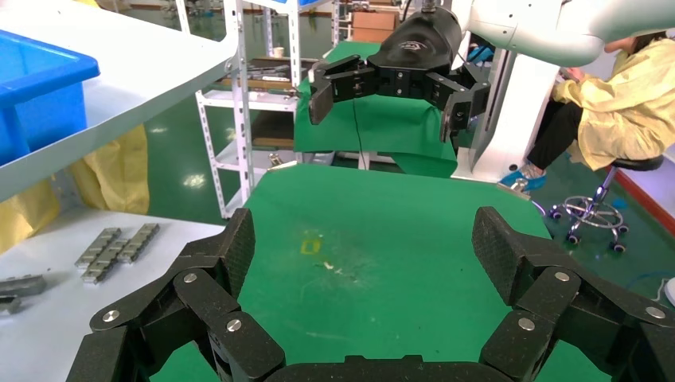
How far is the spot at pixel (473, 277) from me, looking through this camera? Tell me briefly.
22.1 in or so.

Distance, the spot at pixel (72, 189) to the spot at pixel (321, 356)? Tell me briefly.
Approximately 29.5 in.

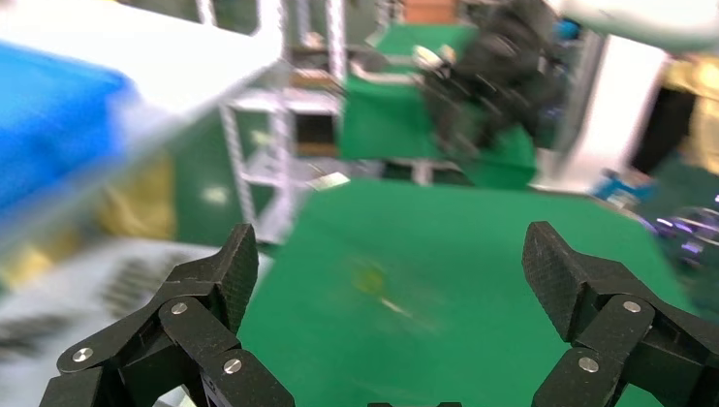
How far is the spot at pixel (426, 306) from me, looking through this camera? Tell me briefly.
22.8 in or so.

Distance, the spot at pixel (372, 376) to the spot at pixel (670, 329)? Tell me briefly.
Approximately 16.9 in.

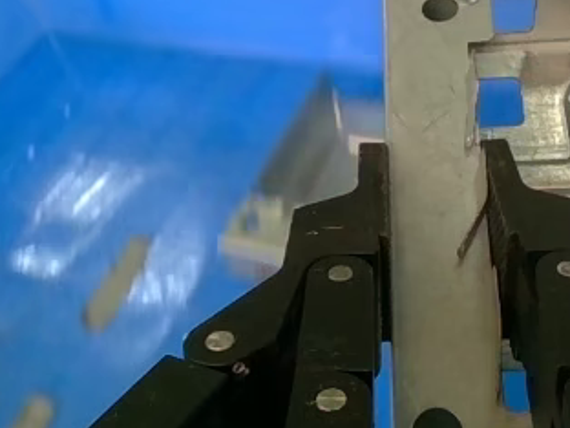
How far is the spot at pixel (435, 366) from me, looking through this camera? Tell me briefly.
5.5 in or so.

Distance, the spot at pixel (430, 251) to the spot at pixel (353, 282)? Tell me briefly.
Approximately 1.4 in.

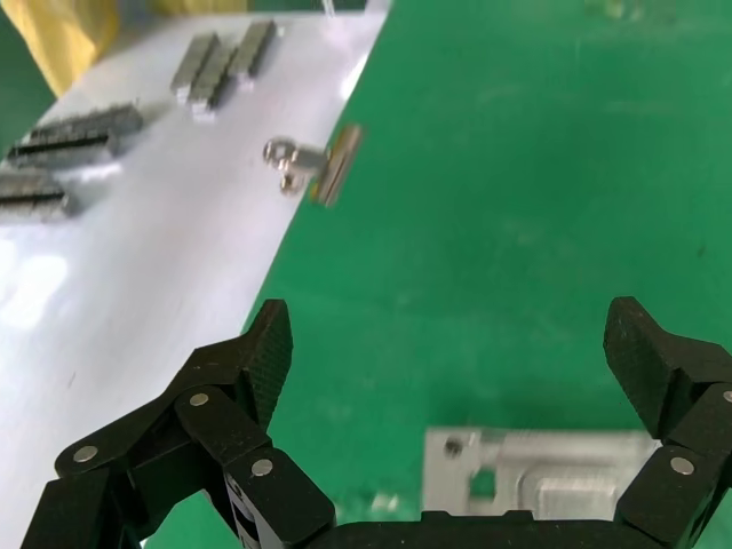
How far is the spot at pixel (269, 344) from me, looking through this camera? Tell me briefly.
5.4 in or so.

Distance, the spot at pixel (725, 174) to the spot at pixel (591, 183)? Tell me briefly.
Approximately 3.3 in.

